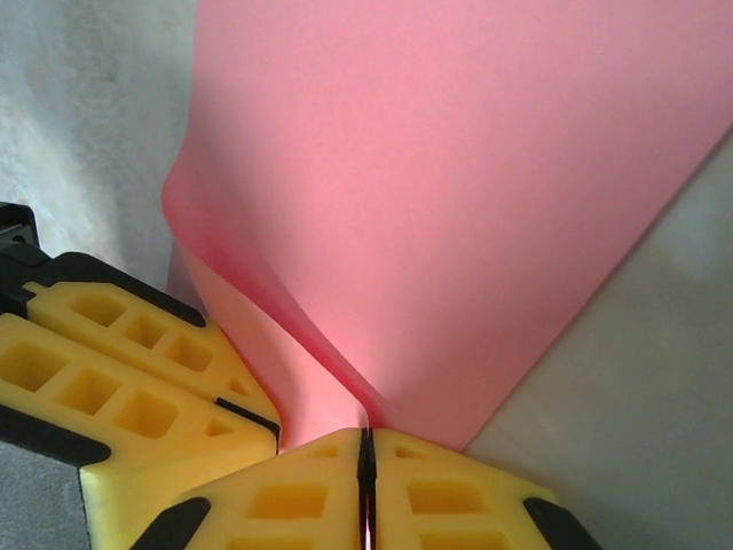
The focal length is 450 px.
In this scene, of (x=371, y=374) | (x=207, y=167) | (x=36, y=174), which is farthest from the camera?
(x=36, y=174)

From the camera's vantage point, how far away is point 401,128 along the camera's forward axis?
2.85 inches

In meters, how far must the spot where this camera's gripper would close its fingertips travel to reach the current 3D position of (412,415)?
0.014

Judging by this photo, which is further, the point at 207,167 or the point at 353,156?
the point at 207,167

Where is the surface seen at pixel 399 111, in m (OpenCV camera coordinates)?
(0.005, -0.027, 0.072)

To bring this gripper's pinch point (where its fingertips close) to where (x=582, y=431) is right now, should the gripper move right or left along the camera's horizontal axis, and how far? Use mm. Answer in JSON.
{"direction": "right", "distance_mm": 31}

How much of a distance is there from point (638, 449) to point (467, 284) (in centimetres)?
3.3

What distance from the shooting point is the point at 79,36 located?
14.1 centimetres

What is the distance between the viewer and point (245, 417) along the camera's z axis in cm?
10.4

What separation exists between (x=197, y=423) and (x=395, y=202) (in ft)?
0.201

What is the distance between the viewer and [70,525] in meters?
0.079

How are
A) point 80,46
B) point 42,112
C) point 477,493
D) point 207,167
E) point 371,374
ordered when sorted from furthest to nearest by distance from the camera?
point 42,112 > point 80,46 > point 207,167 > point 371,374 > point 477,493

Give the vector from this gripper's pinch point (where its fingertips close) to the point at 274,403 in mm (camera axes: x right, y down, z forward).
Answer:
(-25, -3, 25)

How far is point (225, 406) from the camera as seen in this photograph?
0.338ft

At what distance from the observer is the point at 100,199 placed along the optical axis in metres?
0.164

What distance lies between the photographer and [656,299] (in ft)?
0.180

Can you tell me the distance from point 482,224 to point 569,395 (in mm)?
28

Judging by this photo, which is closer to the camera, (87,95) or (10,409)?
(10,409)

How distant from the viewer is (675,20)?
4.7 cm

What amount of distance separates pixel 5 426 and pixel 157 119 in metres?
0.084

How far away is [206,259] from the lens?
123mm

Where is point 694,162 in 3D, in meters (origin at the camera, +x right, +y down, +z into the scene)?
(0.036, -0.013, 0.049)

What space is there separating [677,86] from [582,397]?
0.041 m

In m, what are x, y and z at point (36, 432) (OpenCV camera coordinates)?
(-0.056, 0.026, 0.075)

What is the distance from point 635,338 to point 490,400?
0.082ft

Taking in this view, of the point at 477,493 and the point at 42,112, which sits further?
the point at 42,112

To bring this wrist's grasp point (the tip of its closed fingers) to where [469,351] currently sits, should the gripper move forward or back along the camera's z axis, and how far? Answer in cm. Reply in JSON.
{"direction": "back", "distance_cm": 1.9}
